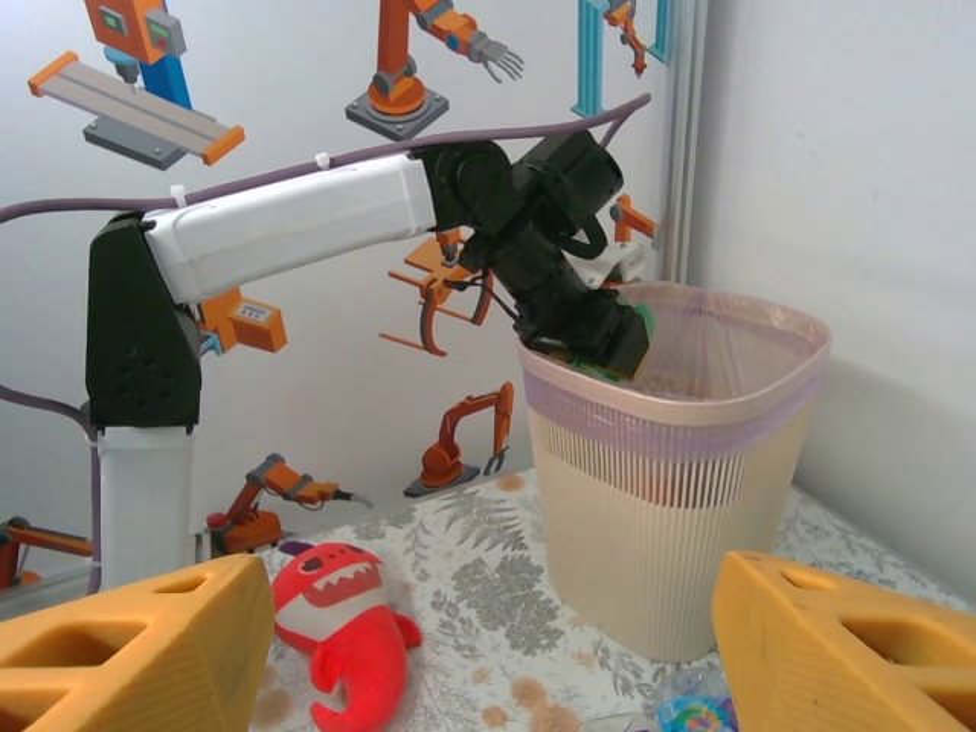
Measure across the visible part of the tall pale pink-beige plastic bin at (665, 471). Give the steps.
Real size ~ 36.6 cm
Edges: (597, 623), (692, 289)
Size in the image = sqrt((692 - 597)**2 + (623 - 289)**2) = 347 px
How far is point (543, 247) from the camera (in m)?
0.469
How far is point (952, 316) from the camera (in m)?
0.629
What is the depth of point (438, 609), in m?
0.659
